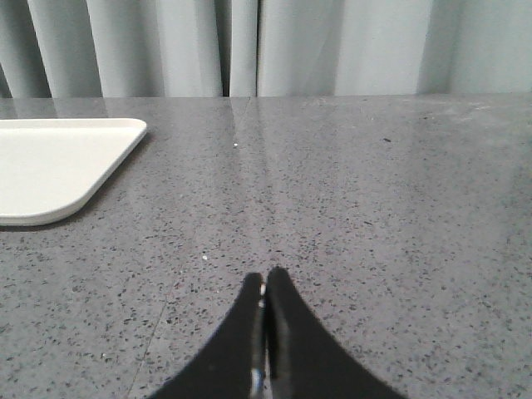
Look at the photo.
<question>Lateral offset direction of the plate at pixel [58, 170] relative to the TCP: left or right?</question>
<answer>Left.</answer>
